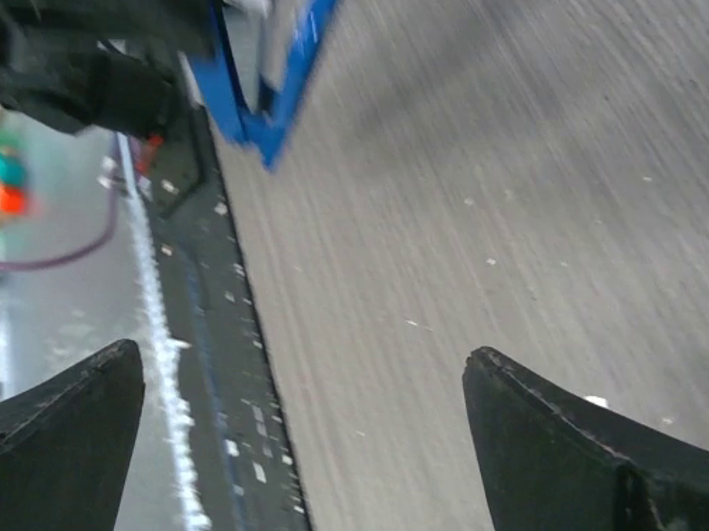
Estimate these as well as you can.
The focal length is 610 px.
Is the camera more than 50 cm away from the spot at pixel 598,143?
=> nope
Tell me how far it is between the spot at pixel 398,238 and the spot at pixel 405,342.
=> approx. 5.9 cm
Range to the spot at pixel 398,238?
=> approx. 34.8 cm
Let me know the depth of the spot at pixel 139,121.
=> approx. 50.4 cm
